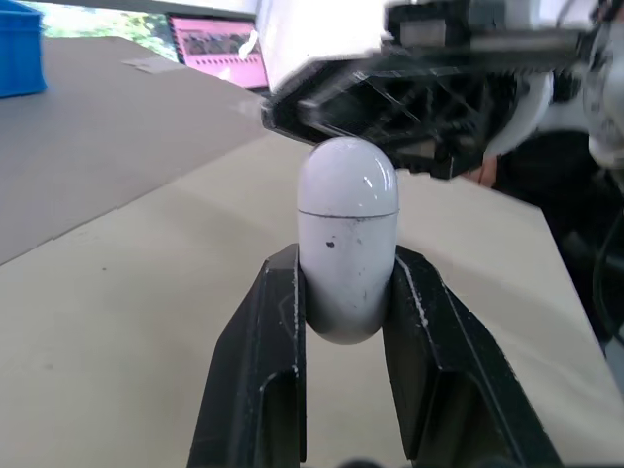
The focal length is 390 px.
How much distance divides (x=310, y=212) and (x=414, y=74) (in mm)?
55

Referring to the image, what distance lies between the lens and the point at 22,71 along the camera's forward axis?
0.403m

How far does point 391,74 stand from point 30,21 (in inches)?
18.00

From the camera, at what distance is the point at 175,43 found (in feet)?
3.051

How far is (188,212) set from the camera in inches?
12.52

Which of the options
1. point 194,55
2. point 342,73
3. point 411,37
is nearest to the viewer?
point 342,73

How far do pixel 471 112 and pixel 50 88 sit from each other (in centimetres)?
49.2

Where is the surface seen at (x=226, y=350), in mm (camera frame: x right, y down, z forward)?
(-14, 19, 64)

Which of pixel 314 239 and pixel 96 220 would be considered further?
pixel 96 220

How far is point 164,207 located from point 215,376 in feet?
0.908

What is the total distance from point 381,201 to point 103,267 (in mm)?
222

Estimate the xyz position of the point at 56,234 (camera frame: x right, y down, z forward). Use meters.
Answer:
(-0.167, 0.000, 0.254)

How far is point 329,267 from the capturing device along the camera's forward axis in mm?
76

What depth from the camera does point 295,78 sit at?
0.347 feet

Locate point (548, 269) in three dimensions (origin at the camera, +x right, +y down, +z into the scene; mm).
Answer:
(254, 38, 421)

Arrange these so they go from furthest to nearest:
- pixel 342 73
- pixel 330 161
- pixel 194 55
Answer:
1. pixel 194 55
2. pixel 342 73
3. pixel 330 161

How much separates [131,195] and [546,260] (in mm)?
432

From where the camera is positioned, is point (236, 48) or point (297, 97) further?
point (236, 48)

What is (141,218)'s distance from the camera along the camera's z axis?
0.965 ft

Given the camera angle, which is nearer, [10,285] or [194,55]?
[10,285]

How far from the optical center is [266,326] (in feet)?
0.210

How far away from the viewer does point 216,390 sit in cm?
5.9

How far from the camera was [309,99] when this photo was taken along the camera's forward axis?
100mm
